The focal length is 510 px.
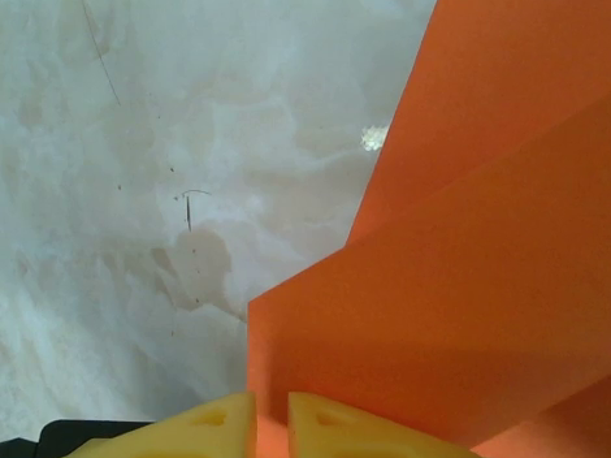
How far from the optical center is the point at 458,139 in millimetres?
89

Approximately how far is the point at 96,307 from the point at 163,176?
8.2 cm

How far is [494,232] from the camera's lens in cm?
6.4

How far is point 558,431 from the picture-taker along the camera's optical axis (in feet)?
0.287

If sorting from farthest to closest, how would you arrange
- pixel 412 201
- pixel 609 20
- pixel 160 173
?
pixel 160 173 → pixel 412 201 → pixel 609 20

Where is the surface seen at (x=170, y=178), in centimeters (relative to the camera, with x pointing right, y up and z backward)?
(-4.0, 1.5, -15.0)

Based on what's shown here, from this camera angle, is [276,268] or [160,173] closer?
[276,268]

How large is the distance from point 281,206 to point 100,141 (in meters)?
0.084

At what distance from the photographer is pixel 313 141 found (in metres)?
0.113

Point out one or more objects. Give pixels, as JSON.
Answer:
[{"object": "creased bright orange paper sheet", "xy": [505, 232]}]

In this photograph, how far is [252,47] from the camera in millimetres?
117

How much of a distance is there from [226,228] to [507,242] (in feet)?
0.288

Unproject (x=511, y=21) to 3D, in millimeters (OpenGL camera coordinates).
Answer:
(31, 32, -79)

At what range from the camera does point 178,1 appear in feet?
0.427

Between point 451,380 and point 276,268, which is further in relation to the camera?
point 276,268

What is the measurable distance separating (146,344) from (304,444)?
0.416 ft

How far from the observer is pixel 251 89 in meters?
0.121

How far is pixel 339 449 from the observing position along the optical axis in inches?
2.75
